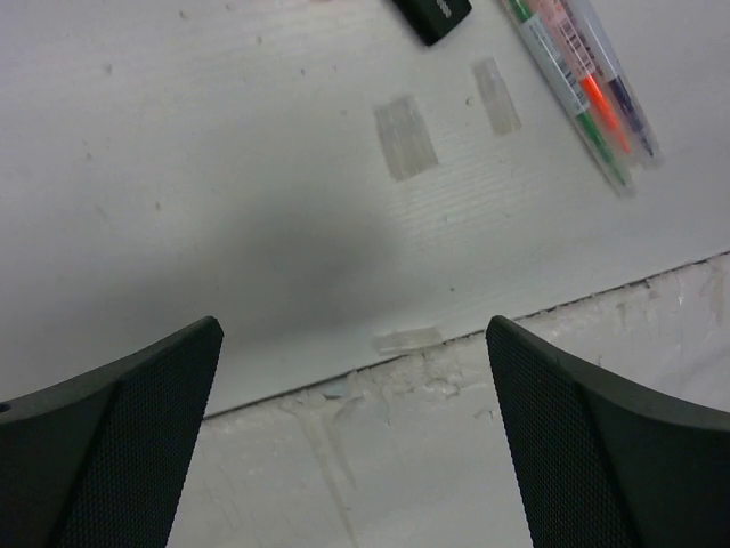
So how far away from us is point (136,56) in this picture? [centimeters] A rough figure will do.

Its depth is about 17 cm.

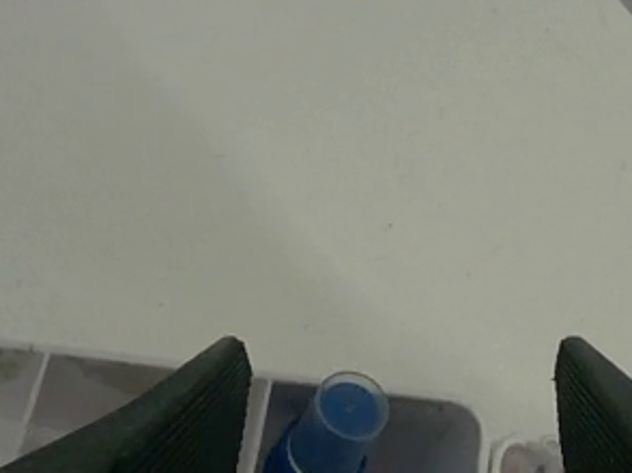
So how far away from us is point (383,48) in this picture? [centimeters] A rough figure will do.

Its depth is about 40 cm.

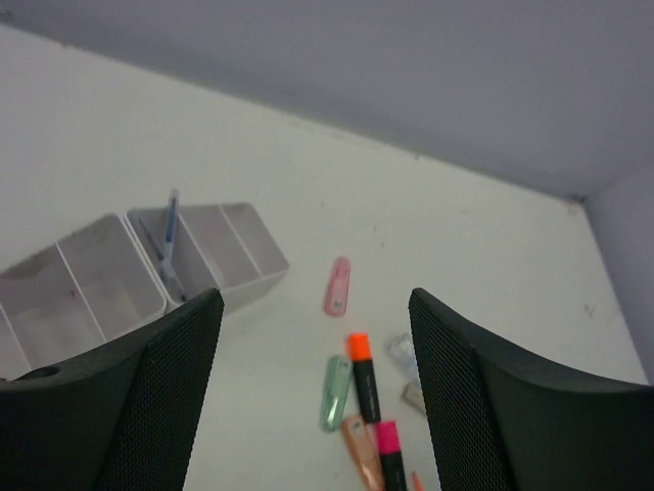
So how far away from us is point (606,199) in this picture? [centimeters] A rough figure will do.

Its depth is about 89 cm.

